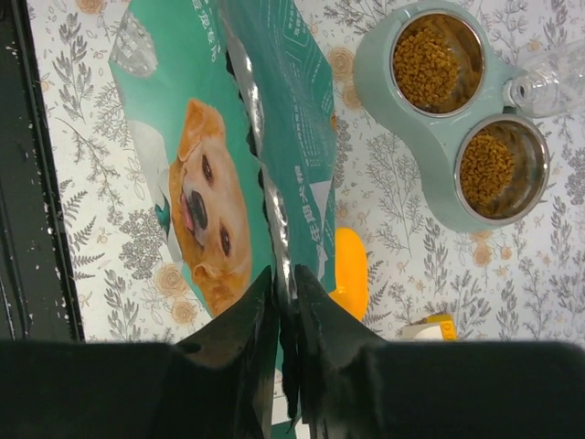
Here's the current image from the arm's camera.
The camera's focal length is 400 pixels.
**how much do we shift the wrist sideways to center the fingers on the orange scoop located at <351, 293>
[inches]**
3.0 right

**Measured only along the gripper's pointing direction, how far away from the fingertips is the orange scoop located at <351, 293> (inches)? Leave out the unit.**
6.3

